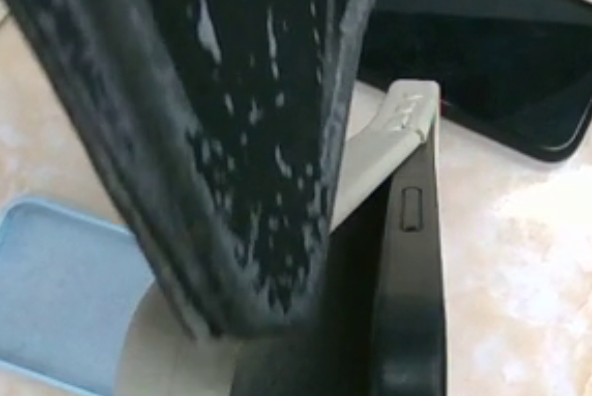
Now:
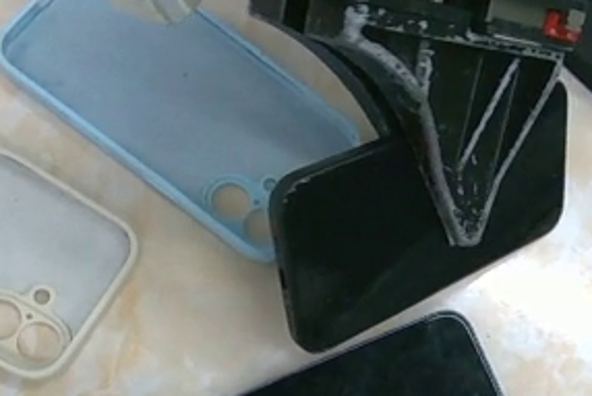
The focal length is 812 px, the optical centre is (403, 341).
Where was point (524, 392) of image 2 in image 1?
out of view
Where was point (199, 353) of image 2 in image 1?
out of view
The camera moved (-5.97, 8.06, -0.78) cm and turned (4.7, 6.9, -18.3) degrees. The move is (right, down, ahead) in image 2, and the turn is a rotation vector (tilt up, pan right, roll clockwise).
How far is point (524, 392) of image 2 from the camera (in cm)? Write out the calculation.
Match in image 1: out of view, so can't triangulate
Depth by eye ≈ 35.9 cm
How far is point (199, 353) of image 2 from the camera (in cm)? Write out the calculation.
Match in image 1: out of view, so can't triangulate
Depth by eye ≈ 33.8 cm
